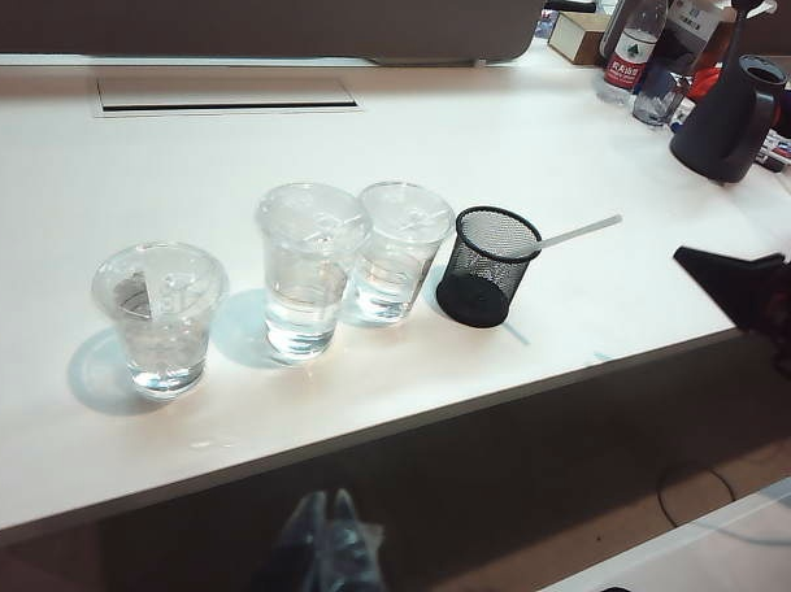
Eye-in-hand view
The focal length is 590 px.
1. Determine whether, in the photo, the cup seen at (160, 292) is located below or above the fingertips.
above
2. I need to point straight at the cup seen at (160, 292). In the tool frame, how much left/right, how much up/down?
6.6 in to the left / 5.9 in down
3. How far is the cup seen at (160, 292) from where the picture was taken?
18.0 in
